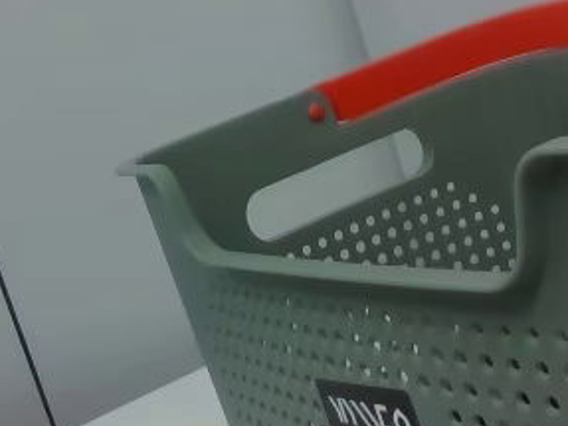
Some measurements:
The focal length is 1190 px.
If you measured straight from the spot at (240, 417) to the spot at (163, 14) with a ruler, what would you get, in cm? 47.1 cm.
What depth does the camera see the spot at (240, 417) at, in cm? 49.6 cm.
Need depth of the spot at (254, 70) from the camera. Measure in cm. 93.0 cm.
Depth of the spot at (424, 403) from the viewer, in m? 0.369 m.
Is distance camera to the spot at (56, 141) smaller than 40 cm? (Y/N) N.
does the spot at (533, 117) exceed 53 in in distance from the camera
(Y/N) N.
